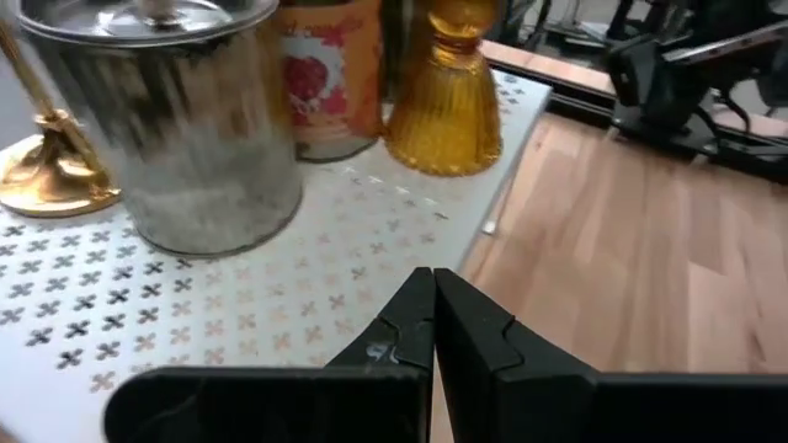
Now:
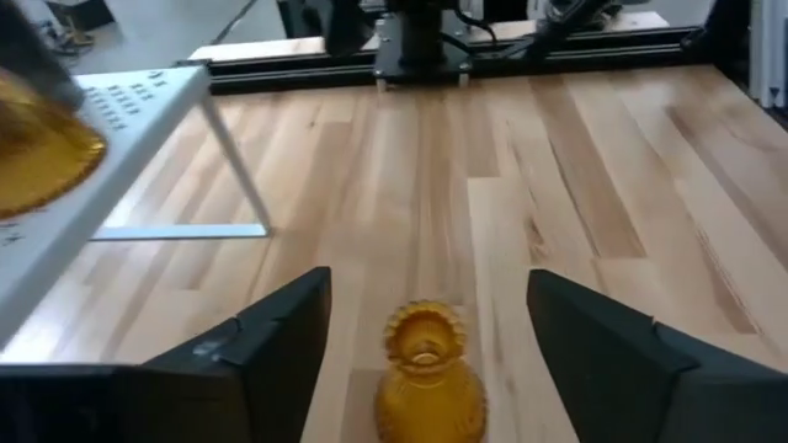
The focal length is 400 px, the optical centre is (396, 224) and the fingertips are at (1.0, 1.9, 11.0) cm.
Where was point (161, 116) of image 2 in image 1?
[530, 128]
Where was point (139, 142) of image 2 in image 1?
[520, 147]
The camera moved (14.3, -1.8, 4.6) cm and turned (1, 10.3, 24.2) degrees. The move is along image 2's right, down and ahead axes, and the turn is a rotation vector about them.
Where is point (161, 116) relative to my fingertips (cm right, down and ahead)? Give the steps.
In image 1: (530, 128)
Lens distortion: small
Corrected for the turn = (530, 128) rotated by (-1, -10.3, -24.2) degrees = (408, 108)
Shift in x = 408 - 161 = 247 px
Pixels from centre = 408 - 396 = 12 px
Depth = (focal length · move right - pixels from centre · move ahead) / shift = (400 · 14.3 - 12 · 4.6) / 247 = (5720 - 55.2) / 247 = 5664.8 / 247 = 22.9 cm
Right of the camera ≈ -13.6 cm
Down from the camera ≈ -6.3 cm
From the fingertips = (right, down, depth) - fingertips = (-13.6, -6.3, 22.9) - (1.0, 1.9, 11.0) = (-14.6, -8.2, 11.9) cm
Between the fingers? no
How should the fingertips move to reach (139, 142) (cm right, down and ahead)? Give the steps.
In image 1: (520, 147)
Lens distortion: small
Corrected for the turn = (520, 147) rotated by (-1, -10.3, -24.2) degrees = (407, 128)
Shift in x = 407 - 139 = 268 px
Pixels from centre = 407 - 396 = 11 px
Depth = (focal length · move right - pixels from centre · move ahead) / shift = (400 · 14.3 - 11 · 4.6) / 268 = (5720 - 50.6) / 268 = 5669.4 / 268 = 21.2 cm
Right of the camera ≈ -13.8 cm
Down from the camera ≈ -4.4 cm
From the fingertips = (right, down, depth) - fingertips = (-13.8, -4.4, 21.2) - (1.0, 1.9, 11.0) = (-14.8, -6.3, 10.2) cm
Between the fingers? no
